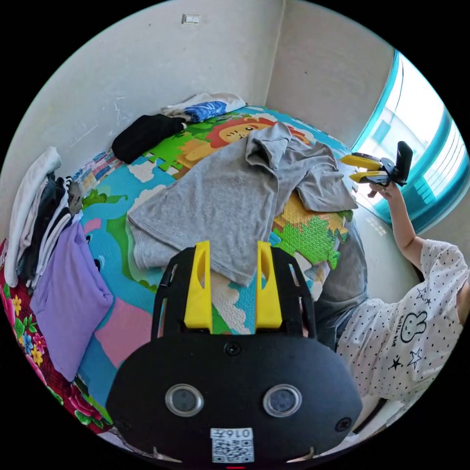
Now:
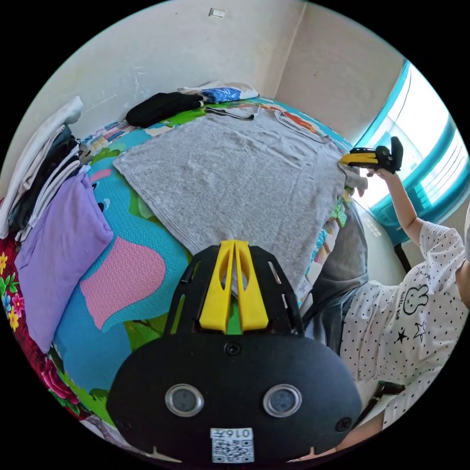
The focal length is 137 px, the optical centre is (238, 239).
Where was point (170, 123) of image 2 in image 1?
[153, 157]
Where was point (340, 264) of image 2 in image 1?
[338, 286]
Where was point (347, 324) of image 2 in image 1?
[340, 348]
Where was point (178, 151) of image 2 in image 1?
[161, 196]
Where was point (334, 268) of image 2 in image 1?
[331, 290]
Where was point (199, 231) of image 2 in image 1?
hidden
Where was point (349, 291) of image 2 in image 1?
[346, 311]
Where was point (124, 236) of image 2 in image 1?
[124, 296]
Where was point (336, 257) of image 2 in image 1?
[333, 279]
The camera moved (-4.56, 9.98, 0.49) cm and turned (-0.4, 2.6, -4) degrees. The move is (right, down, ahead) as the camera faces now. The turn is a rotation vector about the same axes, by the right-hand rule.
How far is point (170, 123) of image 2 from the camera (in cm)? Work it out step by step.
Same point in image 1: (153, 157)
Lens distortion: too large to triangulate
Depth by eye ≈ 35.2 cm
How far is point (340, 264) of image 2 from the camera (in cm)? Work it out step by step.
Same point in image 1: (338, 286)
Lens distortion: too large to triangulate
Depth by eye ≈ 42.6 cm
